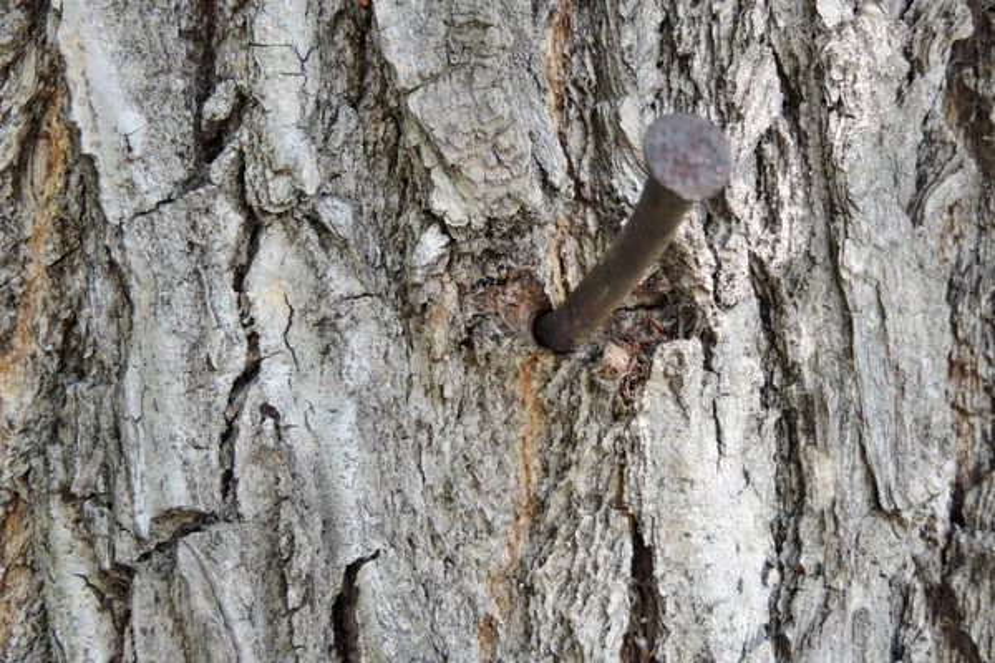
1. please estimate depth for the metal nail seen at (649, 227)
148 millimetres
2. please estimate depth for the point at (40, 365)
186 millimetres
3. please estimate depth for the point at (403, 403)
185 millimetres
